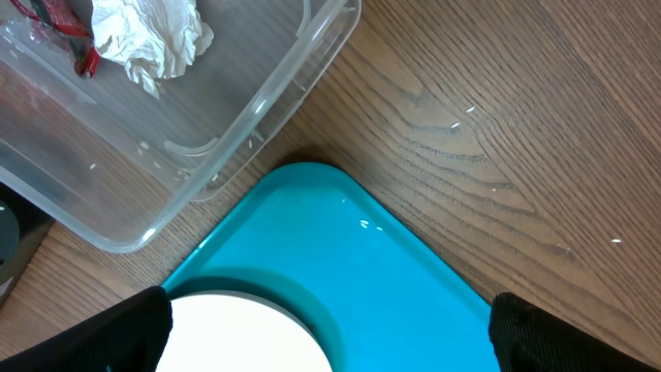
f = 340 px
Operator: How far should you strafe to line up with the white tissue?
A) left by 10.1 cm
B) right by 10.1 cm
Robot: A
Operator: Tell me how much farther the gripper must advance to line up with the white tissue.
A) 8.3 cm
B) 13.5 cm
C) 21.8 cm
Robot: B
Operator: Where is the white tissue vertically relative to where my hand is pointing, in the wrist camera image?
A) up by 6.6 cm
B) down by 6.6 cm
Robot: A
